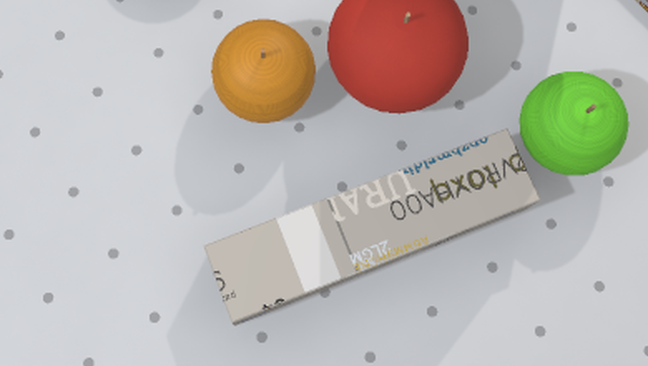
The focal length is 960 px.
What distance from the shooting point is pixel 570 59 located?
59.4 centimetres

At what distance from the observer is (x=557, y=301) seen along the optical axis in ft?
1.858

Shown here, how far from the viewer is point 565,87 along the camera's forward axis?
537 millimetres

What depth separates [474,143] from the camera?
1.782ft

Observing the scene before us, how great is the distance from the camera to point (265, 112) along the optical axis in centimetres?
53.7

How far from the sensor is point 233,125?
0.576 m

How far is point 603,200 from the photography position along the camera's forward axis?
1.899 feet

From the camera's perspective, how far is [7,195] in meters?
0.561

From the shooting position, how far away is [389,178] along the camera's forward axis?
1.762 feet
